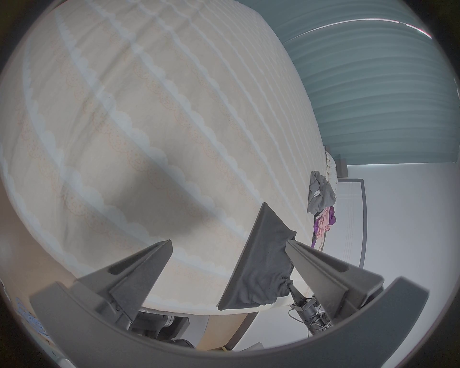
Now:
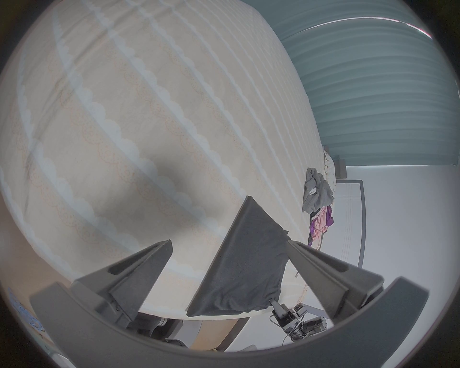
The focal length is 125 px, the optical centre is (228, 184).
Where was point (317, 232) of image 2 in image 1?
[320, 230]
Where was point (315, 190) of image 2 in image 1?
[318, 192]
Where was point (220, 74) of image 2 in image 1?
[240, 94]
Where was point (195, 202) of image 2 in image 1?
[228, 213]
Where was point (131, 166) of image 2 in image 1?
[180, 188]
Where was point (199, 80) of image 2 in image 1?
[224, 103]
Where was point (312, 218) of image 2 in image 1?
[316, 217]
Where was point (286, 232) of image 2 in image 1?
[294, 232]
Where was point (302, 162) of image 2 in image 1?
[307, 166]
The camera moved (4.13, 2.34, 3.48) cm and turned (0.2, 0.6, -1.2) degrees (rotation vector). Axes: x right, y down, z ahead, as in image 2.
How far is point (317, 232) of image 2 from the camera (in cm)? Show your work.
In image 1: (320, 230)
Lens distortion: too large to triangulate
Depth ≈ 64.7 cm
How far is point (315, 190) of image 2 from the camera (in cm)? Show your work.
In image 1: (318, 192)
Lens distortion: too large to triangulate
Depth ≈ 50.4 cm
